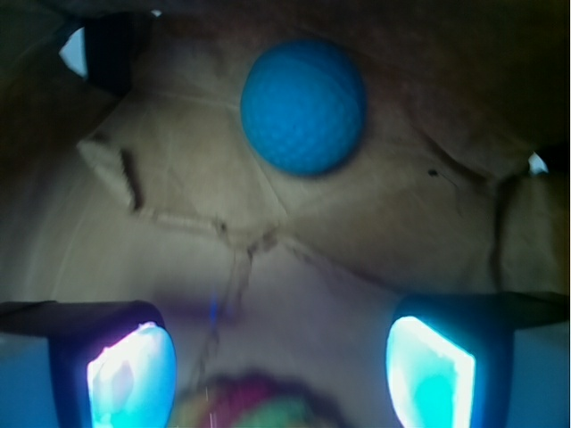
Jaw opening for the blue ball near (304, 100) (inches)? 1.5in
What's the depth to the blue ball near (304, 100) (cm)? 8.1cm
